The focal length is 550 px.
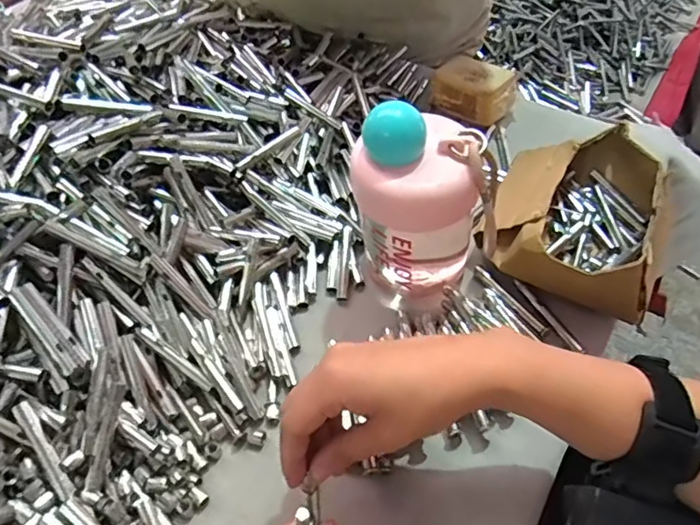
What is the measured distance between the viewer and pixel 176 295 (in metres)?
0.429

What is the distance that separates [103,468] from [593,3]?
3.500ft

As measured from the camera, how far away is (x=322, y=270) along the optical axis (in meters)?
0.477

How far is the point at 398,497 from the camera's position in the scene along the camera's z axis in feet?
1.198

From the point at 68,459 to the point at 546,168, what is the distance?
41.5 cm

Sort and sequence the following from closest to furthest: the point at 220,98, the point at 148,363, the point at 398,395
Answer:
the point at 398,395 → the point at 148,363 → the point at 220,98

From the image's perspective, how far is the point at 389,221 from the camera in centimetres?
37.9

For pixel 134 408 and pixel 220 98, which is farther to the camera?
pixel 220 98

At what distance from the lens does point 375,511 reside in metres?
0.361

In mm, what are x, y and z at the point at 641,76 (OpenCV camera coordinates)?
(543, -346, 983)

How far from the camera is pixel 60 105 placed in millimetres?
469

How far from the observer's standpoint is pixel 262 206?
1.593ft

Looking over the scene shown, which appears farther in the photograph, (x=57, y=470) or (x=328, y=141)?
(x=328, y=141)

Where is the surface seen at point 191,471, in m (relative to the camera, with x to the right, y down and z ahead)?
(-0.103, 0.137, 0.380)

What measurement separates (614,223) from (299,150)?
0.982ft

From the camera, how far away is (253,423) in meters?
0.402

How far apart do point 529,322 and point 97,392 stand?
313mm

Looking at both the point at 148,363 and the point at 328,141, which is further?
the point at 328,141

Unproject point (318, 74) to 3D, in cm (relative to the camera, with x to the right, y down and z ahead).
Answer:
(-3.4, -20.6, 60.5)

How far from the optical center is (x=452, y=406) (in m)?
0.287

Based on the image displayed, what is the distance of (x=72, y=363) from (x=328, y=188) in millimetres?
248

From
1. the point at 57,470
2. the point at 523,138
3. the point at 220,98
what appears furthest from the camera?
the point at 523,138

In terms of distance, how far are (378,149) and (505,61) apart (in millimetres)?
641
